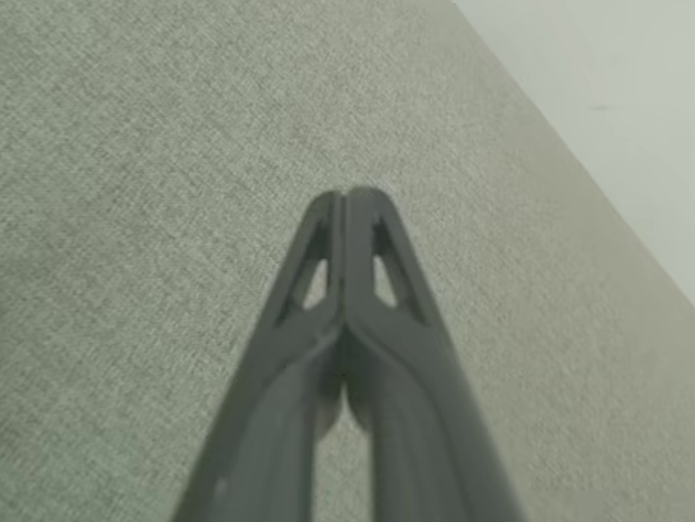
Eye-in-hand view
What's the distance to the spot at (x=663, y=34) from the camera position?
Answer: 61.4 cm.
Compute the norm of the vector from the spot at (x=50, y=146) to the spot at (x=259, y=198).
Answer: 6.3 cm.
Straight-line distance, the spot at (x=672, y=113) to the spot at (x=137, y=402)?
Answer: 61.7 cm.
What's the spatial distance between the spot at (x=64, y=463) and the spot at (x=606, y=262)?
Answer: 33.3 cm.
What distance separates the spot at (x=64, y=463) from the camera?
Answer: 15.4 cm.
